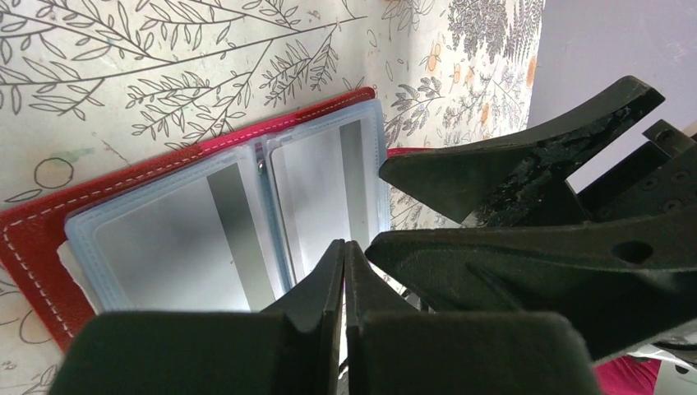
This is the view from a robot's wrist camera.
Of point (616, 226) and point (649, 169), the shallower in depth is point (616, 226).
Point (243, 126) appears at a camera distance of 135 millimeters.
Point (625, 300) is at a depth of 115 millimeters.
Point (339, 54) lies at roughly 168 millimeters from the camera.
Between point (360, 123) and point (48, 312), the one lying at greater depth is point (360, 123).
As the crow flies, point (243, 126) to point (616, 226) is 131 millimeters.
